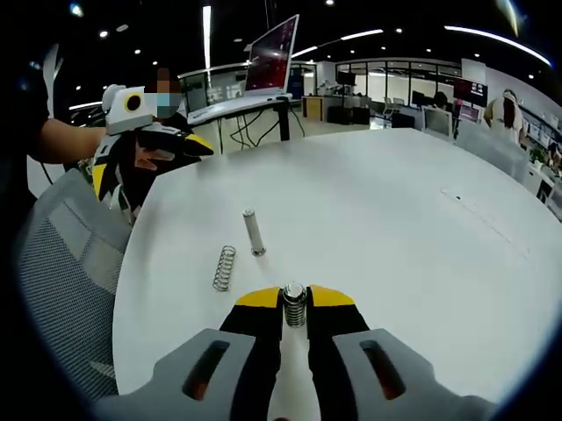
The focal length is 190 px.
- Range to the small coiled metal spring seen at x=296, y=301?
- 10.9 centimetres
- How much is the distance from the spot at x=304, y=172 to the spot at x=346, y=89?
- 558.4 centimetres
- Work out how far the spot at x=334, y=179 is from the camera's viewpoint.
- 33.8 centimetres
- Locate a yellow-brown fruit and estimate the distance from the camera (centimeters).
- not in this picture
